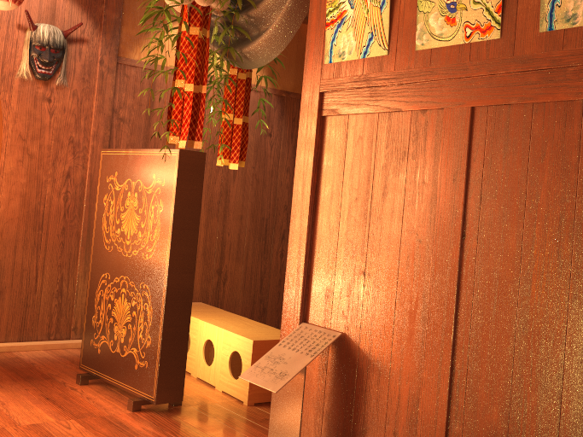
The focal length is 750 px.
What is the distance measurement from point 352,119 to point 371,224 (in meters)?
0.44

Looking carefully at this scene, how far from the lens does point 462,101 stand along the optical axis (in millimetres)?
2475

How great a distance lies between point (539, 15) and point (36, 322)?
382 centimetres

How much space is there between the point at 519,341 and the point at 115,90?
3644 millimetres

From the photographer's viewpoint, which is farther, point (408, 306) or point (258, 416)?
point (258, 416)

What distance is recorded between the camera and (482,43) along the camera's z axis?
240cm

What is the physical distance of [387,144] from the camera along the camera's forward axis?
278 cm

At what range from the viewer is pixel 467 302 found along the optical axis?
2429 millimetres

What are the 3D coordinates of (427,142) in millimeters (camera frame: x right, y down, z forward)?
(476, -268, 2611)

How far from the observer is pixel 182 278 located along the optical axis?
366 centimetres

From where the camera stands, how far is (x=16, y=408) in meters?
3.60

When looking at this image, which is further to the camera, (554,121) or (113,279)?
(113,279)

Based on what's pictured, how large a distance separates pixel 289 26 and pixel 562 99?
1623mm

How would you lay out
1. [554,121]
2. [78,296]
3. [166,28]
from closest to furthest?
[554,121] → [166,28] → [78,296]

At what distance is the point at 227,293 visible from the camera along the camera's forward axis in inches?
227

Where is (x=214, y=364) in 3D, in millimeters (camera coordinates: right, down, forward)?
(-417, 795, 4234)

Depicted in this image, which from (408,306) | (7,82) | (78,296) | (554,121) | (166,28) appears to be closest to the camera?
(554,121)

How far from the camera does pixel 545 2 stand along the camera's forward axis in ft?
7.21

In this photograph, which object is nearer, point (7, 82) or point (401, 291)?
point (401, 291)

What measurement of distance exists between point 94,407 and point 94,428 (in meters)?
0.32

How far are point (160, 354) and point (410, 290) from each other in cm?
147

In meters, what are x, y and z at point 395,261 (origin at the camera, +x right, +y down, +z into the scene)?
(0.38, 0.16, 2.71)

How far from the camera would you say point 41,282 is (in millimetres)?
4947
